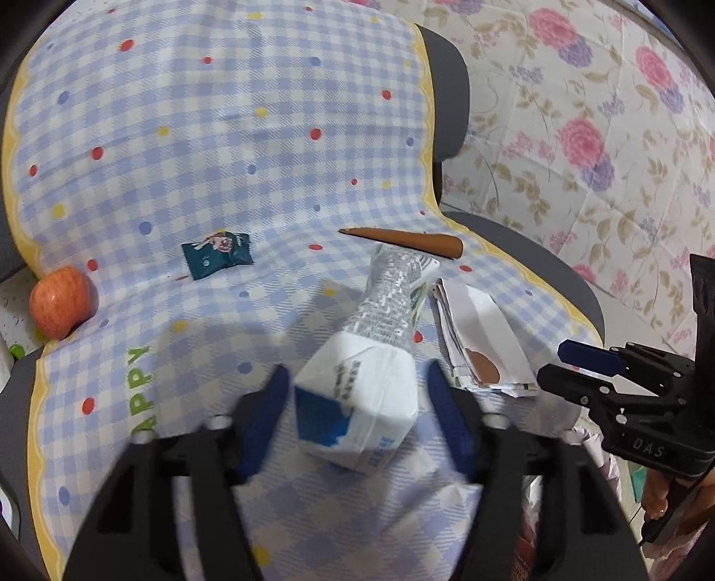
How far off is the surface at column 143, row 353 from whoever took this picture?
Approx. 161 millimetres.
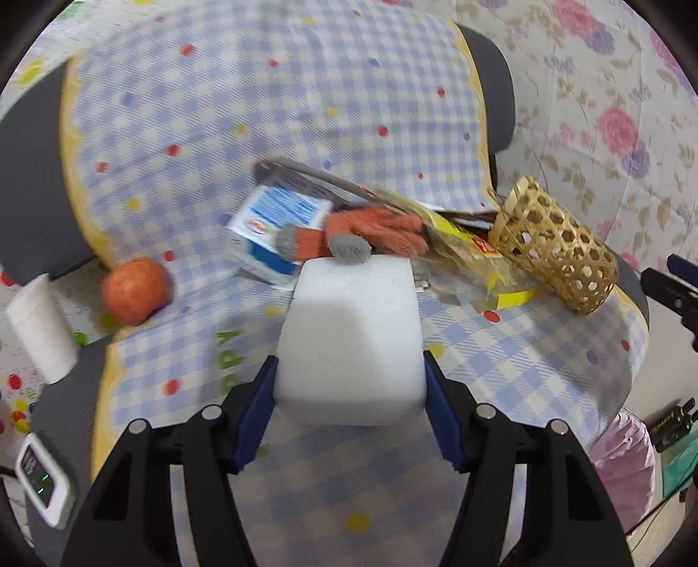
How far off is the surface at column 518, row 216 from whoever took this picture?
Approx. 198 millimetres.
